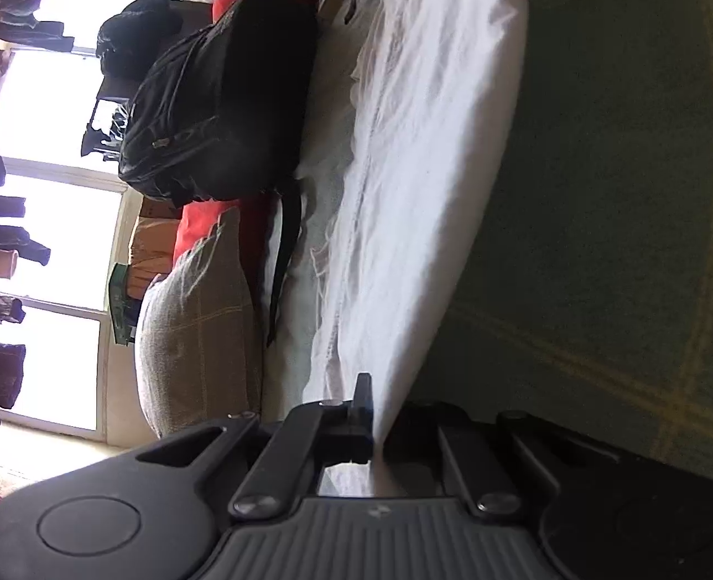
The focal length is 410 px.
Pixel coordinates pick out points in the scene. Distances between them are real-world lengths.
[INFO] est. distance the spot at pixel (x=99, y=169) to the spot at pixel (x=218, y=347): 2255 mm.
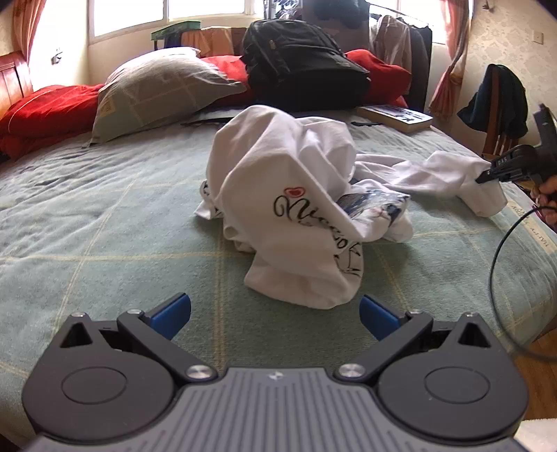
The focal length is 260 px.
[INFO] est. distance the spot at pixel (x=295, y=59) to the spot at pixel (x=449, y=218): 543 mm.
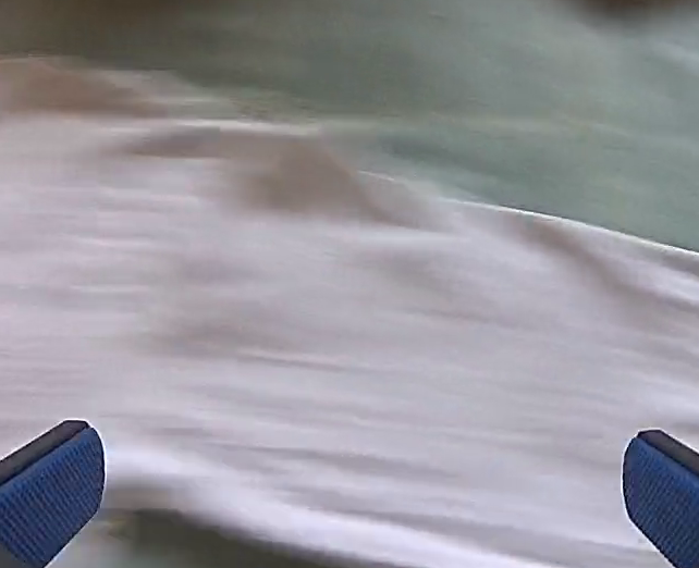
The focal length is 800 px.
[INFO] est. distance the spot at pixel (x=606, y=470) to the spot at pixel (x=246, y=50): 260 mm.
